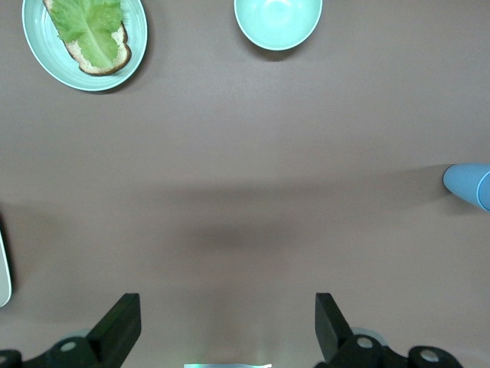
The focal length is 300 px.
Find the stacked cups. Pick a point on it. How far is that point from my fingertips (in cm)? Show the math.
Where the fingertips would meet: at (228, 299), depth ≈ 16.4 cm
Stacked cups: at (469, 185), depth ≈ 49.3 cm
Forward = object depth - fingertip depth = 49.3 - 16.4 = 32.9 cm
Right of the fingertips ≈ 38.3 cm
Down from the fingertips ≈ -6.6 cm
Total distance = sqrt(forward^2 + right^2 + down^2) = sqrt(32.9^2 + 38.3^2 + (-6.6)^2) = 50.9 cm
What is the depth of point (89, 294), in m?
0.612
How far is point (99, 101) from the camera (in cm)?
52.7
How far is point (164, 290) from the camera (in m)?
0.612
